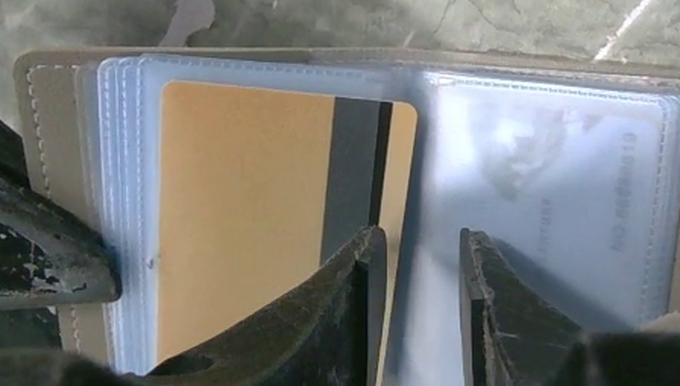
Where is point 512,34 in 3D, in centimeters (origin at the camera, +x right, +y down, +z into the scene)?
(3.8, -3.5, 14.2)

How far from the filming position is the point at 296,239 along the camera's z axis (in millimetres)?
157

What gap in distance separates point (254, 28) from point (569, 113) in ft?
0.31

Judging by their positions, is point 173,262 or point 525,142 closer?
point 525,142

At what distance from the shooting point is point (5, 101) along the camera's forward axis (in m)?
0.27

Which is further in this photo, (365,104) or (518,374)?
(365,104)

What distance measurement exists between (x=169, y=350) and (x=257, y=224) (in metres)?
0.04

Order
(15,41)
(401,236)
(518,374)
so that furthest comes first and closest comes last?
(15,41) > (401,236) > (518,374)

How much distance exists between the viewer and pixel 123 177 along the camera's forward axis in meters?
0.15

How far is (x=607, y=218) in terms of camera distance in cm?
13.1

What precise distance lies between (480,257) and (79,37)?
17.2 centimetres

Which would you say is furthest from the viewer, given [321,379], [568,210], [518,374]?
[568,210]

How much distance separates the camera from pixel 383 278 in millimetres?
156

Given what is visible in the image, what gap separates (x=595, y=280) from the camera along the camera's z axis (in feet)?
0.45

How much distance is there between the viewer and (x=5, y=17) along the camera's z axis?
0.855 ft

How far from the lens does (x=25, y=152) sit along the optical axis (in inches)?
6.14

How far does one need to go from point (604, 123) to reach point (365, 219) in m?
0.06

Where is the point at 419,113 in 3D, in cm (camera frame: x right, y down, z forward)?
(1.8, -1.8, 14.9)

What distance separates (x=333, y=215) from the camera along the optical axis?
154 millimetres

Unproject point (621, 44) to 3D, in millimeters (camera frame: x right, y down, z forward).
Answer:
(58, -31, 128)

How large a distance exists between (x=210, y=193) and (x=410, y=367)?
65 mm

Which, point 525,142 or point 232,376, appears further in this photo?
point 525,142
